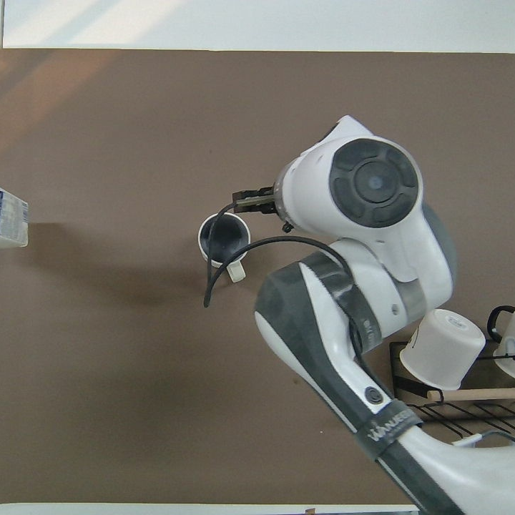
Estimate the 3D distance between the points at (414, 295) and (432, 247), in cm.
4.2
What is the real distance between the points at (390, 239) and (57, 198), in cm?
64.9
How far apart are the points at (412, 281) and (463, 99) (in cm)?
64.0
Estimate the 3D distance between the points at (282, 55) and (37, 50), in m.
0.45
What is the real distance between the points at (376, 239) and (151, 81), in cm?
63.7
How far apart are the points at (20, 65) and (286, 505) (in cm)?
89.7
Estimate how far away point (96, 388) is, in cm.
83.8
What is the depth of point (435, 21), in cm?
90.8
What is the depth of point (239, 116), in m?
0.89
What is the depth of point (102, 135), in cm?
88.2
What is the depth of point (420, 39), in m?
0.91
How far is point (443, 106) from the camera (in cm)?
88.3
